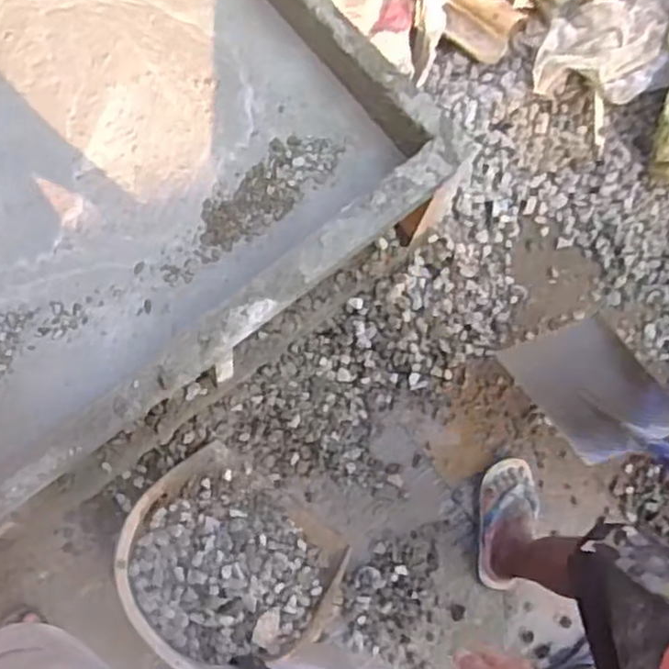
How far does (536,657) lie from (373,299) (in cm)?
80.3

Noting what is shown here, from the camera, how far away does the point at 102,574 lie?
1.288m

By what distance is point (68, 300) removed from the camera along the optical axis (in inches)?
46.13

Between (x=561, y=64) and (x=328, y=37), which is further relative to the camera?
(x=561, y=64)

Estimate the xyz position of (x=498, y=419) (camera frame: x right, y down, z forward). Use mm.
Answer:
(337, 191, 1548)

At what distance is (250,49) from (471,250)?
23.59 inches

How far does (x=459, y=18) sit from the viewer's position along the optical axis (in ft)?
5.261

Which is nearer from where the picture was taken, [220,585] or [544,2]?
[220,585]

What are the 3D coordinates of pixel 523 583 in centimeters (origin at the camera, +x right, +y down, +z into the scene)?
(37.8, 51.4, 145.1)

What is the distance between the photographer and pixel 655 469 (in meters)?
1.524

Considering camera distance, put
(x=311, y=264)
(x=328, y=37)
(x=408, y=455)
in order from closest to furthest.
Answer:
1. (x=311, y=264)
2. (x=328, y=37)
3. (x=408, y=455)

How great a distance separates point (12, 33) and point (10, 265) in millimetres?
433

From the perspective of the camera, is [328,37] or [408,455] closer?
[328,37]

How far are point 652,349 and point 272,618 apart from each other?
38.61 inches

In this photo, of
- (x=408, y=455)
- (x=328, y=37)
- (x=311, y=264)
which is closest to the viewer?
(x=311, y=264)

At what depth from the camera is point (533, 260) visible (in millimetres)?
1627

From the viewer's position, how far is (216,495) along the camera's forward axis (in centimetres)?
136.6

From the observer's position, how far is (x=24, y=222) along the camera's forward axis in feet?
3.922

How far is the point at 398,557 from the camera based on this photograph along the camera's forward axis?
1.418 metres

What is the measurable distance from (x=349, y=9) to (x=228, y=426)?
84.8 centimetres

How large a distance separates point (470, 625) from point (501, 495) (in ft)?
0.888

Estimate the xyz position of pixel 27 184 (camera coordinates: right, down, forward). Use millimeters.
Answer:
(-544, -260, 1215)

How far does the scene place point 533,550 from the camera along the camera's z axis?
137.0 cm
